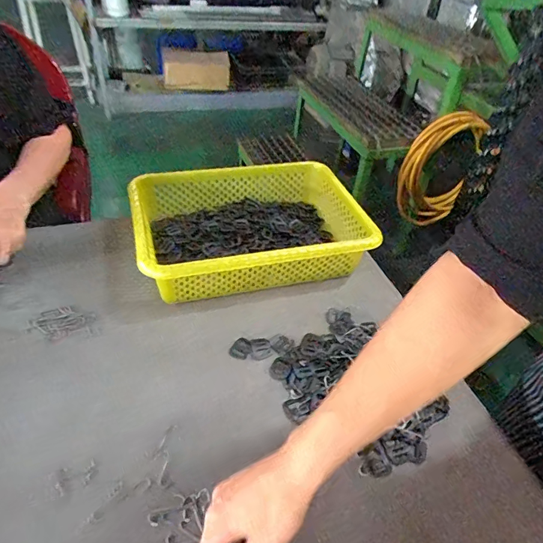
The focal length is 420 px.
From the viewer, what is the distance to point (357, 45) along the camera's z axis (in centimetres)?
204.9

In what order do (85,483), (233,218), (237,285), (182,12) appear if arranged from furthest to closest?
(182,12)
(233,218)
(237,285)
(85,483)

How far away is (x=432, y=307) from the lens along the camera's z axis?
338mm

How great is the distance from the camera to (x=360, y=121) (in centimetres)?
209.3

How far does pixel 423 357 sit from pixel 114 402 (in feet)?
1.137

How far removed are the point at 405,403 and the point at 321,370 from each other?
0.666 ft

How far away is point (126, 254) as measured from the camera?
650 millimetres

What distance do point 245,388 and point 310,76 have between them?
2144 millimetres

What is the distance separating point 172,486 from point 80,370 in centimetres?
18.5

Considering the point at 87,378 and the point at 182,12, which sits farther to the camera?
the point at 182,12

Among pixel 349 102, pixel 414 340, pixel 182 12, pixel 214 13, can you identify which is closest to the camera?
pixel 414 340

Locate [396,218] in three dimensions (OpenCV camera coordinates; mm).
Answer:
(435, -185, 1465)

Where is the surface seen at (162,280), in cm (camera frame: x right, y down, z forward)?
(-14.3, 1.2, 55.2)

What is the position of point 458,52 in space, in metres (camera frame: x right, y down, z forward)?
(0.705, -0.825, 1.589)

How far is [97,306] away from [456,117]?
3.854ft

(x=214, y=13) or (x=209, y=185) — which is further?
(x=214, y=13)

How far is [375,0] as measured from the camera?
6.651ft

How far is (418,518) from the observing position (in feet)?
1.412

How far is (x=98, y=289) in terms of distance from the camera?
1.996ft

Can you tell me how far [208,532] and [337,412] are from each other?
0.439ft

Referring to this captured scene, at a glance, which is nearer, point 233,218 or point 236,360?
point 236,360

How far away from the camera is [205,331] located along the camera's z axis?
22.50 inches

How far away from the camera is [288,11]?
7.623 feet
